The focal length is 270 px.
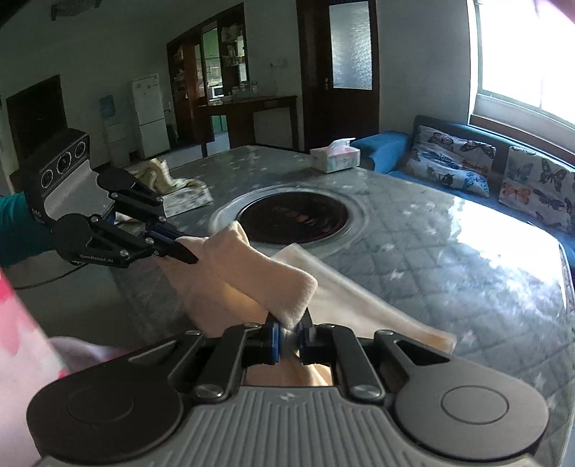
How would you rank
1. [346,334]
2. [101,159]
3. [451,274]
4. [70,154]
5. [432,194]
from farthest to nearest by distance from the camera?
[101,159] > [432,194] > [451,274] > [70,154] > [346,334]

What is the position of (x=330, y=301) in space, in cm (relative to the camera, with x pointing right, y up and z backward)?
(5.5, -6.9, -34.4)

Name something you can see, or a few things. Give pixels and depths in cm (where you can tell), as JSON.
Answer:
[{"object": "cream cloth", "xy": [252, 273]}, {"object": "table", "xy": [449, 259], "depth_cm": 40.6}, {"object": "dark round plate", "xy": [295, 217], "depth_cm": 55.5}, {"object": "tissue box", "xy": [334, 158], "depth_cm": 72.4}, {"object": "crumpled yellowish garment", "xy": [162, 176], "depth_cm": 65.0}]

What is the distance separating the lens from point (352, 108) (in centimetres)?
236.9

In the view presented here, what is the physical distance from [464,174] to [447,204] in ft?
3.944

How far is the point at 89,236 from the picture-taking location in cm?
20.4

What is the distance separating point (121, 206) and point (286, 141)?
290.3cm

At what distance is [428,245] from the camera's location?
443 mm

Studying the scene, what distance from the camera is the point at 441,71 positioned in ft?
4.796

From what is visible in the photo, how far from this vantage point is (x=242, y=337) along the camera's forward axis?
8.9cm

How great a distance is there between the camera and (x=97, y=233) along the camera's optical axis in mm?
213

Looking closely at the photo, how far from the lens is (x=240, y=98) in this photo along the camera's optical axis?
262.5cm

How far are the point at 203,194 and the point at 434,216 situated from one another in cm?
56.4

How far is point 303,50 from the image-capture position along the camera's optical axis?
84.69 inches

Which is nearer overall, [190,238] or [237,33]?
[190,238]

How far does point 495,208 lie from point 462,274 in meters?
1.328

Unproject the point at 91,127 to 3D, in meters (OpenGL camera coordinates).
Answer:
(-3.302, 2.023, -3.181)

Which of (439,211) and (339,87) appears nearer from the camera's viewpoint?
(439,211)
